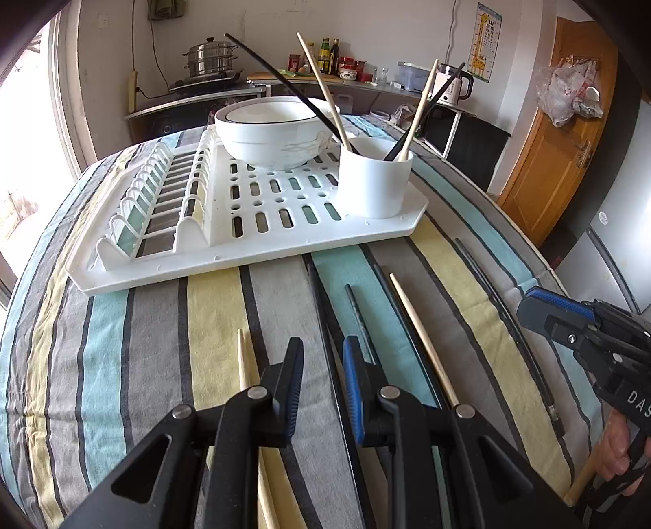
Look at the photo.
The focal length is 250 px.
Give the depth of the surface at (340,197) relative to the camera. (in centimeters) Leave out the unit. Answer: 23.6
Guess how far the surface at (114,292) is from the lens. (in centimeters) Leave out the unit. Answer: 16.3
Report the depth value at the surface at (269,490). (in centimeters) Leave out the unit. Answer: 9.6
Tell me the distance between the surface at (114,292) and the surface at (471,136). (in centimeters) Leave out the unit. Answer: 196.3
